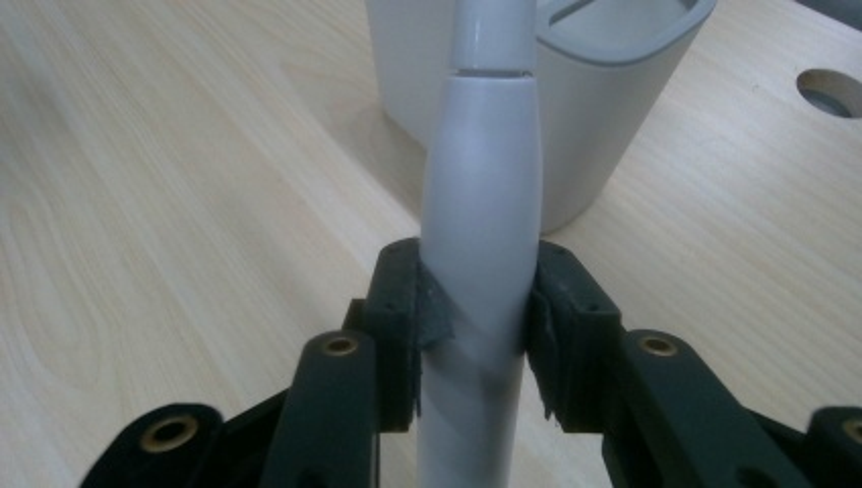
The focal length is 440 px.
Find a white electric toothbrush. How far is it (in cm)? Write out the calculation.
Pixel: (482, 173)
Opposite edges: (421, 243), (537, 244)
Apparent span = √((537 - 421)² + (244 - 243)²) = 116 px
Physical span ≈ 2.3 cm
Depth = focal length · physical span / apparent span = 440 · 2.3 / 116 = 8.7 cm
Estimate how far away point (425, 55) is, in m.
0.20
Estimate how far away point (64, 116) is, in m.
0.28
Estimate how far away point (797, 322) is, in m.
0.22
